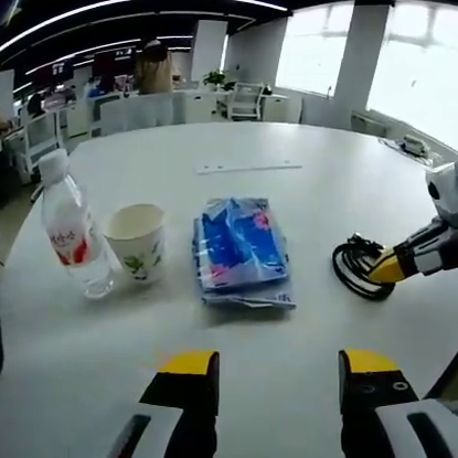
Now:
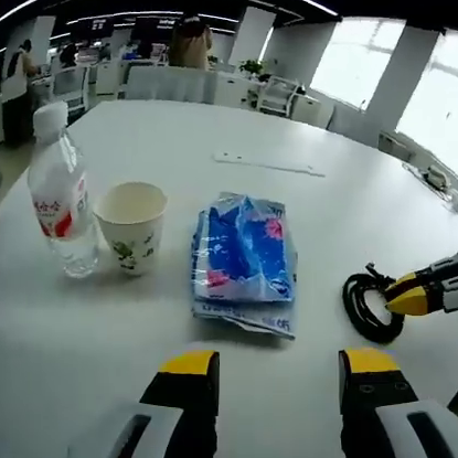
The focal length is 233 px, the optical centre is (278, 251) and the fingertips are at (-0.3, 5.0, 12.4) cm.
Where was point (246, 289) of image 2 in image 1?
[245, 273]
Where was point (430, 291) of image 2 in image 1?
[403, 258]
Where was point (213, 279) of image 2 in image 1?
[216, 272]
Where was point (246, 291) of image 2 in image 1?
[246, 276]
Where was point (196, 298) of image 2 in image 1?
[204, 290]
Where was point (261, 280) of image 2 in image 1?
[256, 264]
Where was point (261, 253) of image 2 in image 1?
[252, 243]
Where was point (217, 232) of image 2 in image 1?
[212, 233]
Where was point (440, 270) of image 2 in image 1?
[417, 239]
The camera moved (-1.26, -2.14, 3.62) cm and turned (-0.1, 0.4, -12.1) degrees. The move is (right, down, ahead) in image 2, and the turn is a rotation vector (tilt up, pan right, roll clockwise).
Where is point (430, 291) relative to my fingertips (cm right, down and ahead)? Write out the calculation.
Same point in image 1: (403, 258)
Lens distortion: too large to triangulate
Depth ≈ 20.2 cm
Right of the camera ≈ 15.7 cm
Down from the camera ≈ 4.2 cm
Offset = (right, down, depth) - fingertips = (15.7, 4.2, 20.2) - (-0.3, 5.0, 12.4) = (16.0, -0.8, 7.8) cm
Between the fingers? no
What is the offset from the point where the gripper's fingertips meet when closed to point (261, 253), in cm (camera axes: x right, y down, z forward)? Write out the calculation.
Same point in image 1: (252, 243)
Lens distortion: small
Corrected for the turn = (252, 243) rotated by (0.1, -0.4, 12.1) degrees = (253, 237)
Shift in y = 237 - 253 = -16 px
Pixels from centre = 237 - 251 = -14 px
Depth = (focal length × move down - pixels from centre × move ahead) / shift = (233 × (-2.14) - (-14) × 3.62) / (-16) = (-498.62 - (-50.68)) / (-16) = -447.94 / (-16) = 28.0 cm
Right of the camera ≈ -2.2 cm
Down from the camera ≈ 0.2 cm
Offset = (right, down, depth) - fingertips = (-2.2, 0.2, 28.0) - (-0.3, 5.0, 12.4) = (-1.9, -4.8, 15.6) cm
Between the fingers? no
